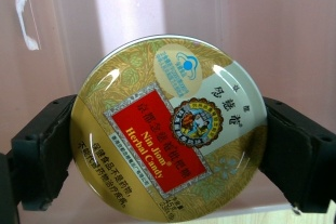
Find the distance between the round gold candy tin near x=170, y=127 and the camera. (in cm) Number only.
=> 6.8
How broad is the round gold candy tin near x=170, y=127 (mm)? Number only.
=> 59
